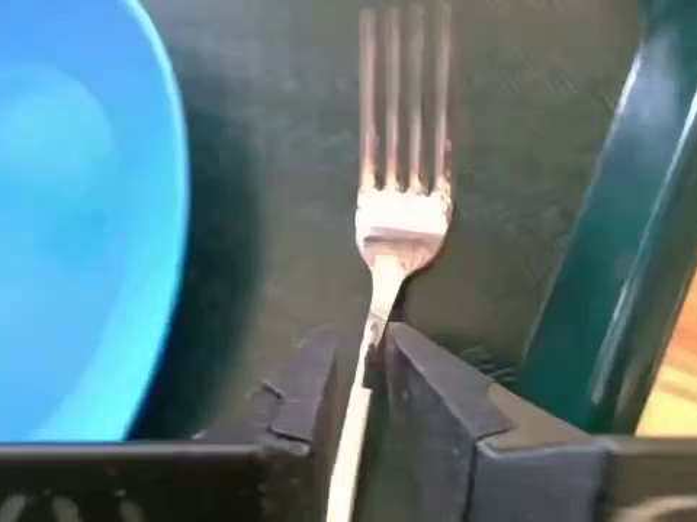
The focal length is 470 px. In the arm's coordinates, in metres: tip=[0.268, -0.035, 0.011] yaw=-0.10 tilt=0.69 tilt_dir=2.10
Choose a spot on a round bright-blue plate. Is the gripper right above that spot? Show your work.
Round bright-blue plate: pixel (19, 183)
Going straight down, the gripper lands at: (395, 343)
Error right in the picture: about -0.158 m
Error up in the picture: about 0.067 m
Picture right, in the arm's axes = (cos(yaw), sin(yaw)) = (cos(-0.10), sin(-0.10)) = (0.995, -0.100)
Picture up, in the arm's axes = (-sin(yaw), cos(yaw)) = (0.100, 0.995)
Move = error right * picture right + error up * picture up = -0.158 * (0.995, -0.100) + 0.067 * (0.100, 0.995) = (-0.151, 0.082) m
New position = tip + move = (0.268, -0.035) + (-0.151, 0.082) = (0.117, 0.047) m
Distance to move = sqrt((-0.151)^2 + 0.082^2) = 0.172 m
Lined up (within 0.02 m)? 0.172 >= 0.02, so no
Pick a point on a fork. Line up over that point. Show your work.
Fork: pixel (404, 210)
Going straight down, the gripper lands at: (395, 343)
Error right in the picture: about 0.004 m
Error up in the picture: about 0.037 m
Picture right, in the arm's axes = (cos(yaw), sin(yaw)) = (cos(-0.10), sin(-0.10)) = (0.995, -0.100)
Picture up, in the arm's axes = (-sin(yaw), cos(yaw)) = (0.100, 0.995)
Move = error right * picture right + error up * picture up = 0.004 * (0.995, -0.100) + 0.037 * (0.100, 0.995) = (0.008, 0.036) m
New position = tip + move = (0.268, -0.035) + (0.008, 0.036) = (0.276, 0.001) m
Distance to move = sqrt(0.008^2 + 0.036^2) = 0.037 m
Lined up before the move (within 0.02 m)? 0.037 >= 0.02, so no
